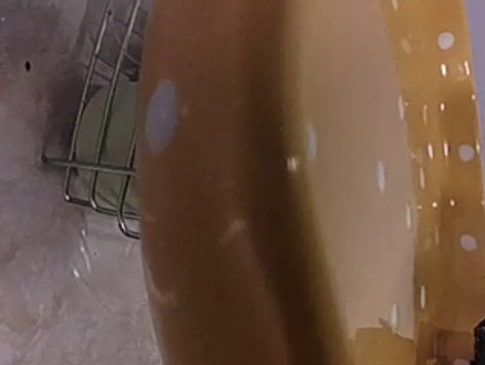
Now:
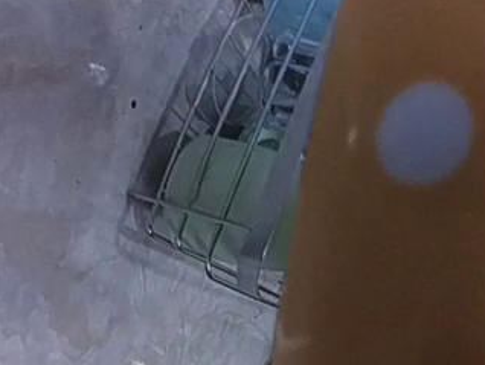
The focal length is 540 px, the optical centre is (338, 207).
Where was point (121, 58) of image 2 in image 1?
[1, 21]
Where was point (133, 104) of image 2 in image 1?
[27, 66]
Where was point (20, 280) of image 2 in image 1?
out of view
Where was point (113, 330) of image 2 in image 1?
[61, 308]
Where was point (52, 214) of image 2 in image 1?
out of view
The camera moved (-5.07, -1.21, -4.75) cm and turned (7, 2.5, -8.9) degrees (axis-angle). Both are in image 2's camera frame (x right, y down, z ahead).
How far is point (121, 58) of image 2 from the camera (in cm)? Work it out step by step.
Same point in image 1: (1, 21)
Lens distortion: too large to triangulate
Depth ≈ 29.7 cm
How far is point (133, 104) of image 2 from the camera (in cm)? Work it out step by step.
Same point in image 1: (27, 66)
Lens distortion: too large to triangulate
Depth ≈ 32.0 cm
